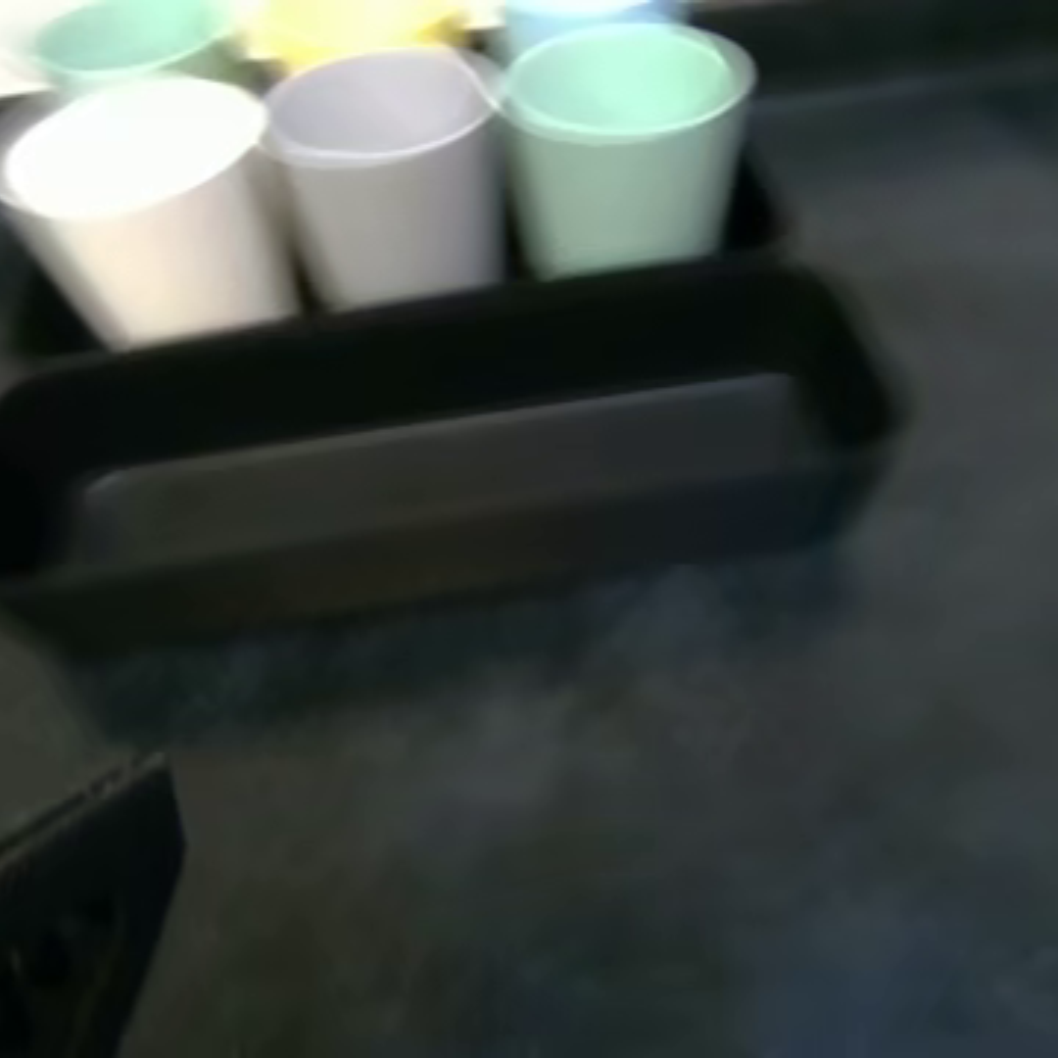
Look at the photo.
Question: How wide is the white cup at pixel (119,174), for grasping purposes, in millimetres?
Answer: 71 millimetres

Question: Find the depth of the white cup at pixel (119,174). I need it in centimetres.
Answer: 30 centimetres

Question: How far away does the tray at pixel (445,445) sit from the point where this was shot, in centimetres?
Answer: 32 centimetres

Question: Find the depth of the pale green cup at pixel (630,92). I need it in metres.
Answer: 0.32 metres

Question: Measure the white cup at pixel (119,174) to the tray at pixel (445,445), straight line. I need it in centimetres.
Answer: 14 centimetres

